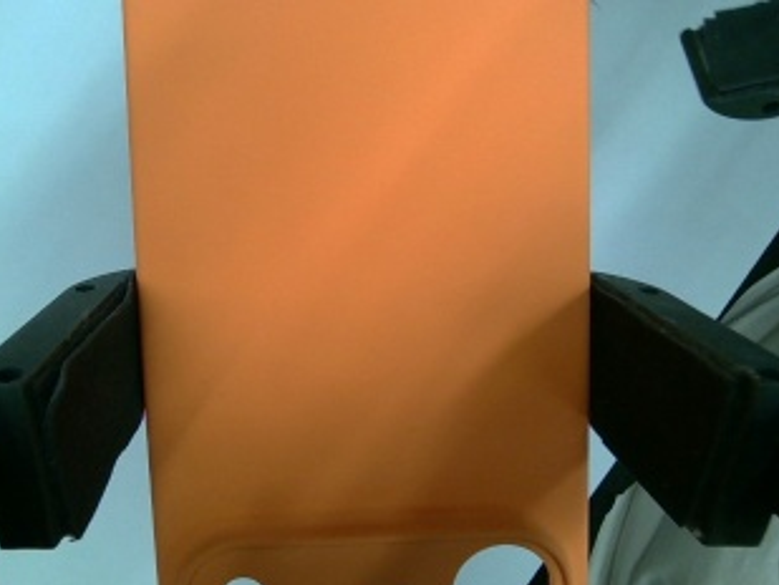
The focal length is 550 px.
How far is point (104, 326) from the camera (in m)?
0.076
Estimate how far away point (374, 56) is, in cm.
8.1
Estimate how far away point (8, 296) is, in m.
0.198
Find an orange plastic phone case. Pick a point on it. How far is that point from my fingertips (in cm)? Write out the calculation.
Where the fingertips would meet: at (374, 312), depth ~ 11.2 cm
Orange plastic phone case: at (359, 132), depth ~ 8.1 cm
Ahead = object depth - fingertip depth = 8.1 - 11.2 = -3.1 cm
Right of the fingertips ~ -0.5 cm
Down from the fingertips ~ -2.7 cm
Total distance = sqrt(ahead**2 + right**2 + down**2) = sqrt((-3.1)**2 + (-0.5)**2 + (-2.7)**2) = 4.1 cm
